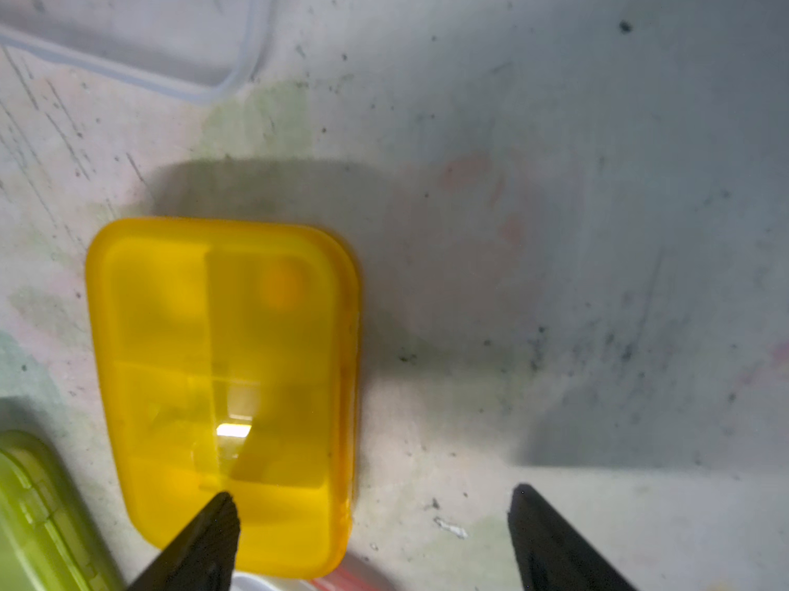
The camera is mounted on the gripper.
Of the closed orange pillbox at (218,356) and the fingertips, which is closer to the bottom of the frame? the fingertips
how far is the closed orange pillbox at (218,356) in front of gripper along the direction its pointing 0.013 meters
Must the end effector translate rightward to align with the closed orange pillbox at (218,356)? no
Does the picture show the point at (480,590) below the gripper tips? yes
